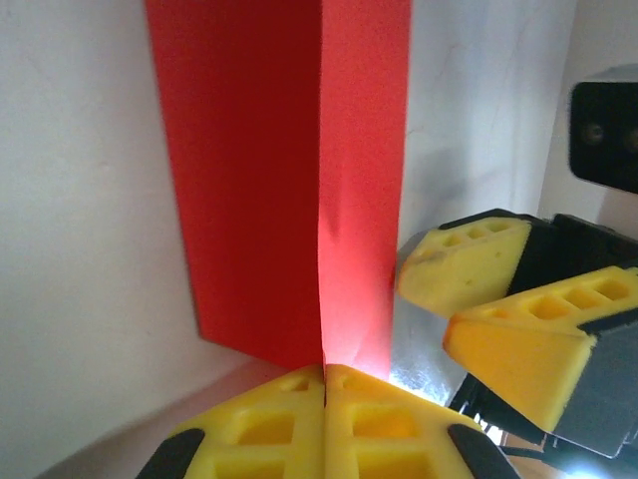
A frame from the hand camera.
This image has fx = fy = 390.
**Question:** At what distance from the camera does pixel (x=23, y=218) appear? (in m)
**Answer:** 0.060 m

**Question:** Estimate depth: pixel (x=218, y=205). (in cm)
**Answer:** 8.0 cm

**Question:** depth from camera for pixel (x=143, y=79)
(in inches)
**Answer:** 2.8 in

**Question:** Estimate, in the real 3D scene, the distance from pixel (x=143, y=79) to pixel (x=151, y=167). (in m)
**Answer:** 0.016 m

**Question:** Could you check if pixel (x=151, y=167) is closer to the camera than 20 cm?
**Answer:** Yes

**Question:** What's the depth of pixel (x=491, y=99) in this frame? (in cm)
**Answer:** 25.4 cm

